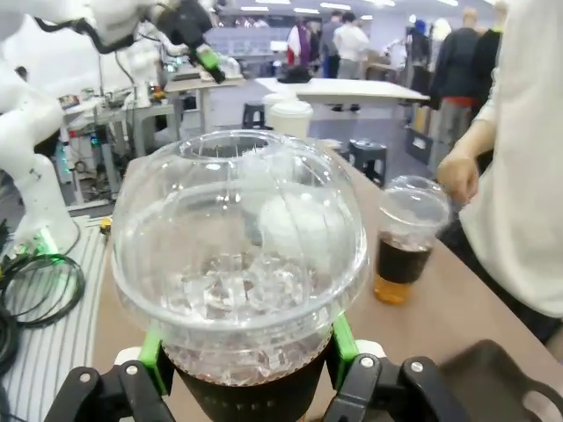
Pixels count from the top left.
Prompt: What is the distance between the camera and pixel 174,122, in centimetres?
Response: 229

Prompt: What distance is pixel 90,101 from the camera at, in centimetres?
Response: 197

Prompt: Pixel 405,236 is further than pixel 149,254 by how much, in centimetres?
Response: 26

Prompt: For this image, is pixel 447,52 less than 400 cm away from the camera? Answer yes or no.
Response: Yes.

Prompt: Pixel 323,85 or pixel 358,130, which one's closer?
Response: pixel 323,85

